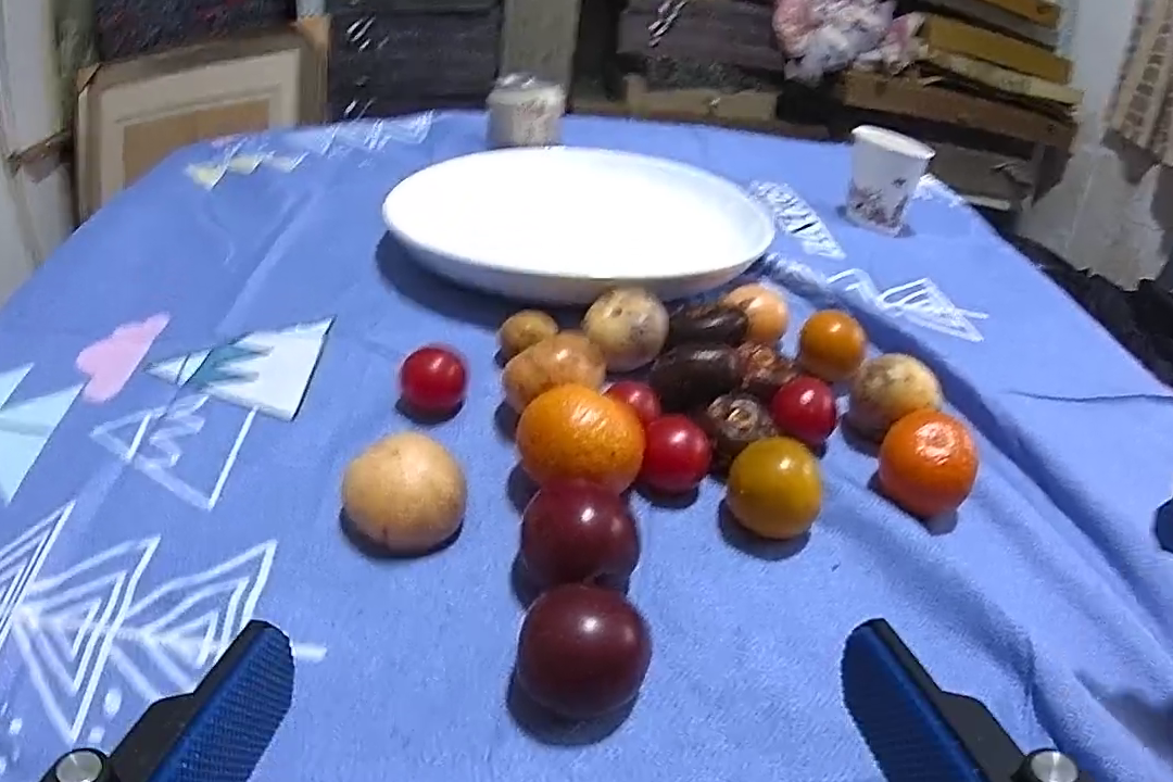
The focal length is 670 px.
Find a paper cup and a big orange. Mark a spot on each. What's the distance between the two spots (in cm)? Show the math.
Paper cup: at (892, 164), depth ≈ 47.6 cm
Big orange: at (572, 434), depth ≈ 23.5 cm
Offset across the image ≈ 35.5 cm
Depth offset = 47.6 - 23.5 = 24.1 cm
Straight-line distance = √(offset across the image² + depth offset²) = √(35.5² + 24.1²) = 42.9 cm
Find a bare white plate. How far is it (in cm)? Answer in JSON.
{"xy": [524, 224], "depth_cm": 45.5}
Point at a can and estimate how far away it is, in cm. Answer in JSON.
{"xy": [524, 111], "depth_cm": 50.4}
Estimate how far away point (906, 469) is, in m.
0.25
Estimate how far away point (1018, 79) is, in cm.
117.1
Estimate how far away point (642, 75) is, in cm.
132.8
